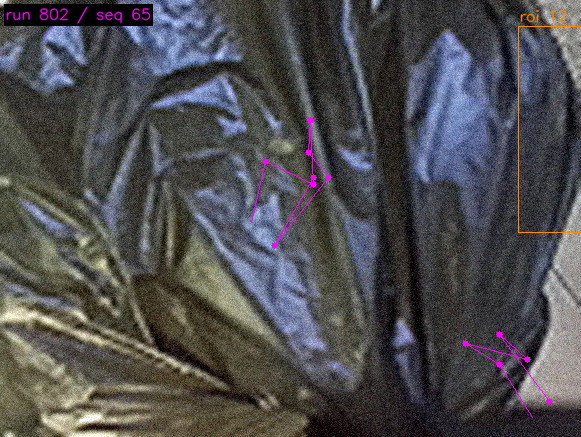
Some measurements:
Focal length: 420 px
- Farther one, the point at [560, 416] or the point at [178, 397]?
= point at [178, 397]
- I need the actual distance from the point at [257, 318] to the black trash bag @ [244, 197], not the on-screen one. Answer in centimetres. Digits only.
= 3.7
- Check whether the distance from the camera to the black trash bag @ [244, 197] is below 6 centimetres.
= no
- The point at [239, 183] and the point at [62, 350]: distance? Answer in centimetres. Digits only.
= 8.5
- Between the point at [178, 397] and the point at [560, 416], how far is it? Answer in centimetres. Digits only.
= 10.8
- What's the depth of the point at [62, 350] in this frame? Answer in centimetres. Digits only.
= 14.4
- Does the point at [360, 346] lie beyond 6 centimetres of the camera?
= yes
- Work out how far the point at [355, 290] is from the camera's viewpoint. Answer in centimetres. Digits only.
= 12.2
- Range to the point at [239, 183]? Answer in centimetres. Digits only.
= 13.3
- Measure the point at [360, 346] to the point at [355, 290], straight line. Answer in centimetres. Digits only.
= 1.6
